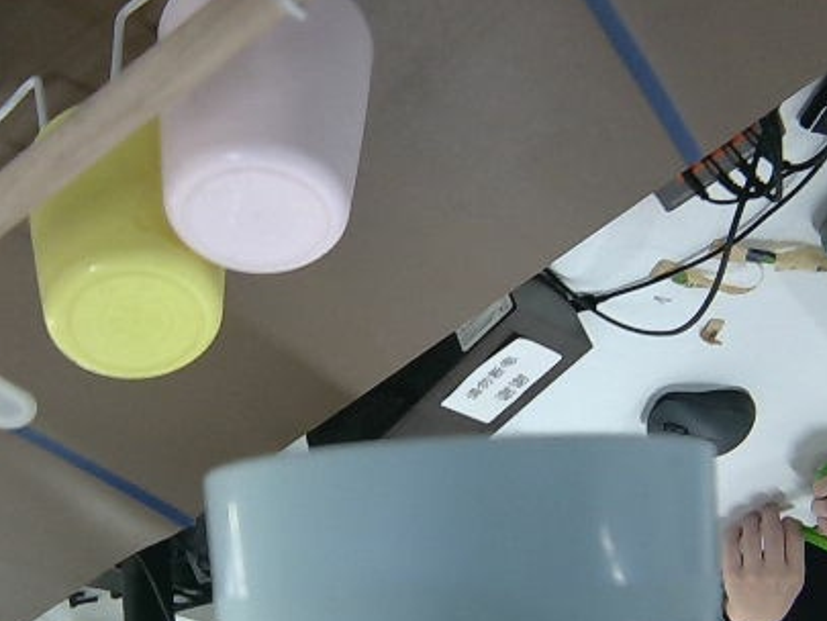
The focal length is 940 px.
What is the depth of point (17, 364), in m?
0.522
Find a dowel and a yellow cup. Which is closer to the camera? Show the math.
Dowel: at (241, 11), depth ≈ 22.6 cm
Yellow cup: at (129, 297), depth ≈ 30.1 cm
Comparison: 22.6 < 30.1
Closer: dowel
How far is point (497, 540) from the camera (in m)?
0.087
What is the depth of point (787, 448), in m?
0.945
